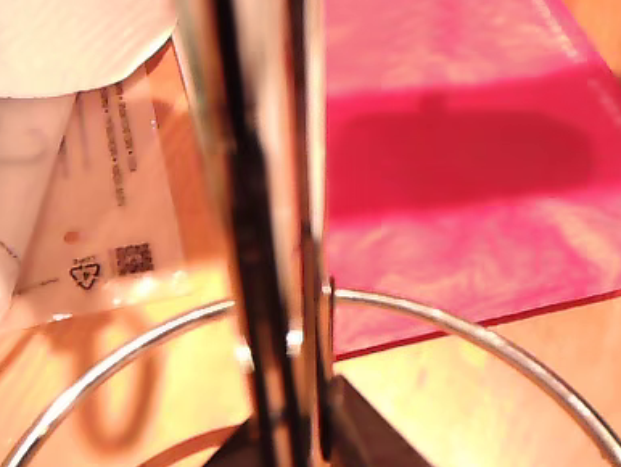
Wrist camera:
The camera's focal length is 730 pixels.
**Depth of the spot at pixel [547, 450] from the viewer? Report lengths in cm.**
21.5 centimeters

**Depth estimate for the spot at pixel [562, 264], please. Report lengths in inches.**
9.8 inches

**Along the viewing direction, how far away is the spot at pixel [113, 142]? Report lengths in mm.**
276 millimeters

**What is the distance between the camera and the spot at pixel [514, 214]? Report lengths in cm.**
26.0 centimeters

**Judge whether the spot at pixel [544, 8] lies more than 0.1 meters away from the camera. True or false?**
true

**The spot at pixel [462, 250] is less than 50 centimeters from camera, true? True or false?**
true

